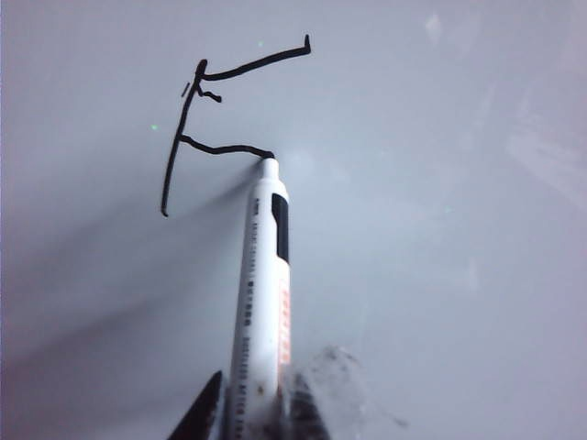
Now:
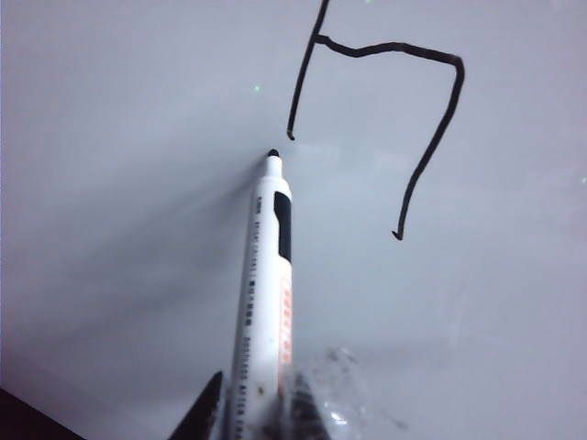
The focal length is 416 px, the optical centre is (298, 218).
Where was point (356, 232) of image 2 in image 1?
[227, 292]
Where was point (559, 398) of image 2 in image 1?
[397, 413]
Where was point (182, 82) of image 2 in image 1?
[56, 166]
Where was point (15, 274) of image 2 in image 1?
out of view
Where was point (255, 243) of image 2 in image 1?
moved
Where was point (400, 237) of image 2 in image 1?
hidden
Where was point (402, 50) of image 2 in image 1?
[248, 152]
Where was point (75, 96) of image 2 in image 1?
out of view
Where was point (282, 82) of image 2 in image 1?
[152, 171]
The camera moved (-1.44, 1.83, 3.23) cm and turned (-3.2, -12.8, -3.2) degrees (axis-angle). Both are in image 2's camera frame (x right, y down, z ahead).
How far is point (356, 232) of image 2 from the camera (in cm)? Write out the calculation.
In image 1: (227, 292)
Lens distortion: small
Without the rotation = (227, 292) rotated by (3.2, 12.8, 3.2) degrees = (318, 266)
Shift in x = 318 - 356 = -38 px
Pixels from centre = 318 - 298 = 20 px
Depth = (focal length · move right - pixels from centre · move ahead) / shift = (416 · (-1.44) - 20 · 3.23) / (-38) = (-599.04 - 64.6) / (-38) = -663.64 / (-38) = 17.5 cm
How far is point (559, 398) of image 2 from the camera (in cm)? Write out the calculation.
In image 1: (397, 413)
Lens distortion: small
Without the rotation = (397, 413) rotated by (3.2, 12.8, 3.2) degrees = (487, 407)
Shift in x = 487 - 559 = -72 px
Pixels from centre = 487 - 298 = 189 px
Depth = (focal length · move right - pixels from centre · move ahead) / shift = (416 · (-1.44) - 189 · 3.23) / (-72) = (-599.04 - 610.47) / (-72) = -1209.51 / (-72) = 16.8 cm
